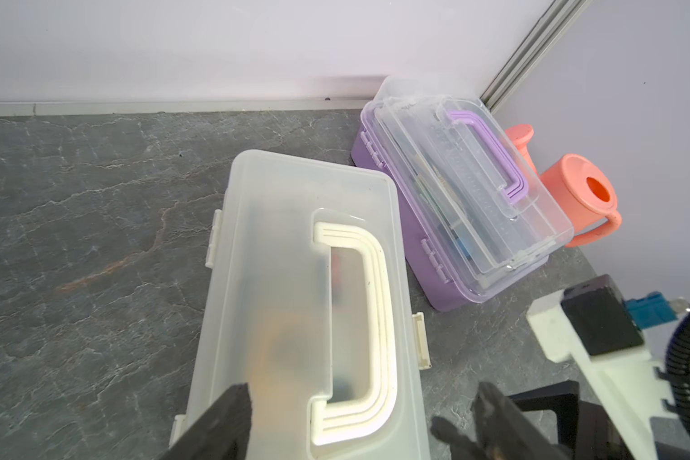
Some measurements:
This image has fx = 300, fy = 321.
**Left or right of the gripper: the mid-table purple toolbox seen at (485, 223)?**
right

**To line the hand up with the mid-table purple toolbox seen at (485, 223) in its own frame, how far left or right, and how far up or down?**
13.8 centimetres to the right / 5.1 centimetres down

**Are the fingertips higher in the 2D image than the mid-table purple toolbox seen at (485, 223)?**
no

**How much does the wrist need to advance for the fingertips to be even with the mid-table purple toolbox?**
22.6 centimetres

